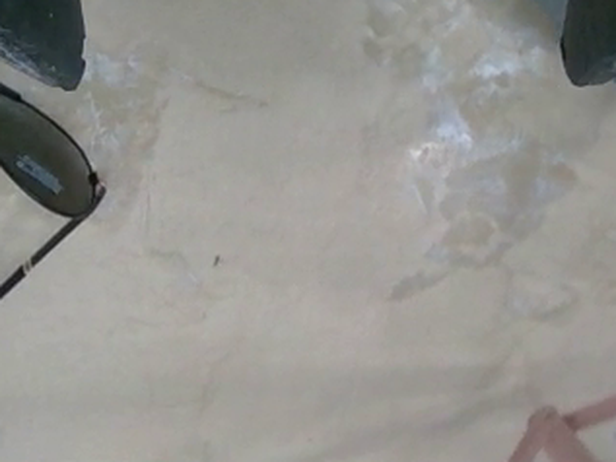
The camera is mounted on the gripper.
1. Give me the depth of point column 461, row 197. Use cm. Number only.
42.0
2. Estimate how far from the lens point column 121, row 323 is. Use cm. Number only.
39.1
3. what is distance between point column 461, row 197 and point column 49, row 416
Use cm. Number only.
22.4
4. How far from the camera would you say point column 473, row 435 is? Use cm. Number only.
52.2
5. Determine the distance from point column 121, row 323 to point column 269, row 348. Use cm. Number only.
7.7
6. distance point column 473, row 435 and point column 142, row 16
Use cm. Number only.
33.2
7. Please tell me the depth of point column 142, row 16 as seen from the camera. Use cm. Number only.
32.0
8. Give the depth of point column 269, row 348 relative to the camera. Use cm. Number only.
42.9
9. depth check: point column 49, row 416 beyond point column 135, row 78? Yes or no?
Yes.
